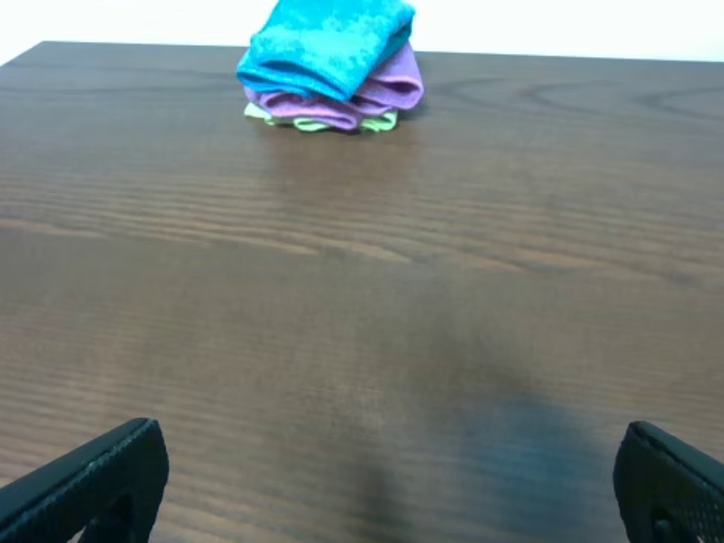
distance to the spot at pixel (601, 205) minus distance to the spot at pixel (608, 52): -190 mm.
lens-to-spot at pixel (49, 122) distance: 485 mm.
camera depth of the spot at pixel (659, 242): 320 mm.
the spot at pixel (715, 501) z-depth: 65 mm.
